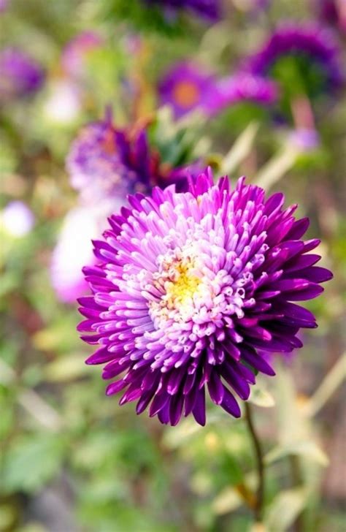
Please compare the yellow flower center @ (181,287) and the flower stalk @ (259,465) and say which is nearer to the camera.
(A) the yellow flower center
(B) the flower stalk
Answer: (A)
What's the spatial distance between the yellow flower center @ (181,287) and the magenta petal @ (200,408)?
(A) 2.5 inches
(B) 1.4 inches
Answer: (B)
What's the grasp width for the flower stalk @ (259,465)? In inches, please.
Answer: 0.1 inches.
